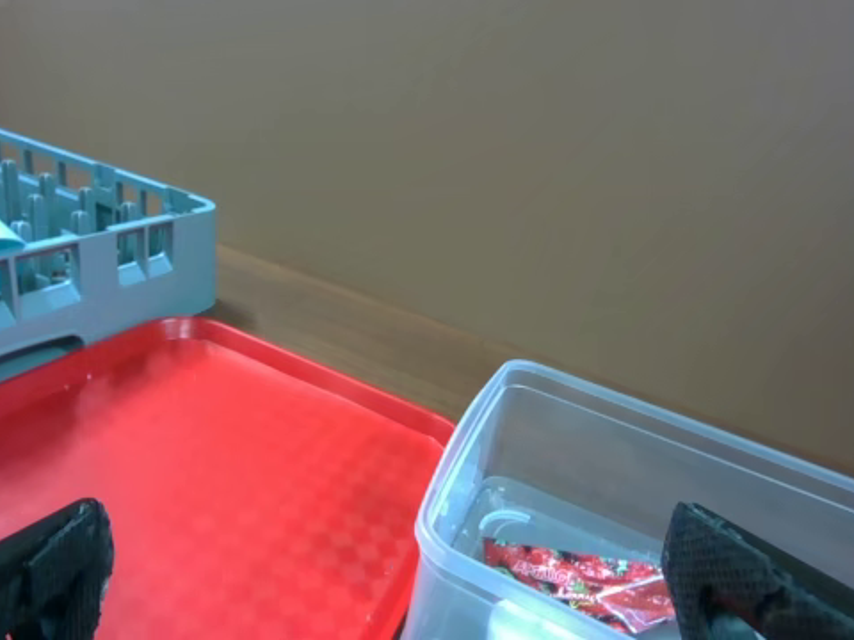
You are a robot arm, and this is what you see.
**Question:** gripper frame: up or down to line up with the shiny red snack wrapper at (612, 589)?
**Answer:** down

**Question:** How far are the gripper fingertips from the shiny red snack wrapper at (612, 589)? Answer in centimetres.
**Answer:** approx. 28 centimetres

